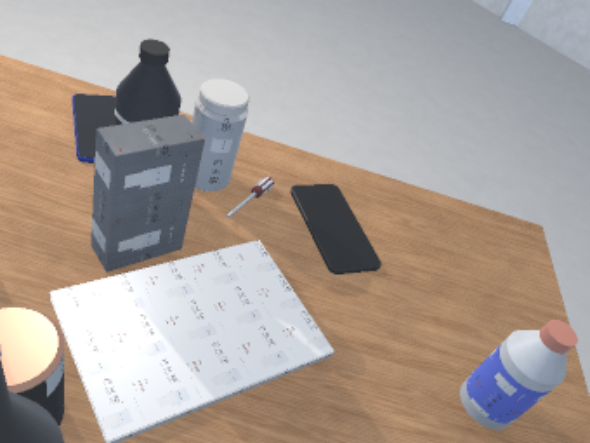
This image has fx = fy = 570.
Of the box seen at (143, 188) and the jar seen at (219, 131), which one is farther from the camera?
the jar
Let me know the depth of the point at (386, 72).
around 100 in
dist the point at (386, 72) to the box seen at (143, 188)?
around 85 in
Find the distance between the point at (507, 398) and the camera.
around 22 in
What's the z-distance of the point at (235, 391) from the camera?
around 21 in
